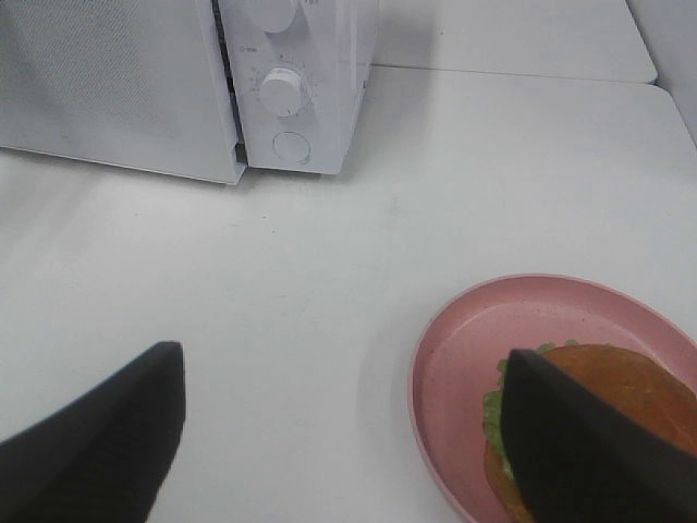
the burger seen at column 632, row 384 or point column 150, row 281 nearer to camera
The burger seen at column 632, row 384.

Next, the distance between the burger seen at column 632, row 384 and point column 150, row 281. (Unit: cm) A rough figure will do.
35 centimeters.

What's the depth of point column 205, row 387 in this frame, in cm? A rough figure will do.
38 centimeters.

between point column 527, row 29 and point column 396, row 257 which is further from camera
Point column 527, row 29.

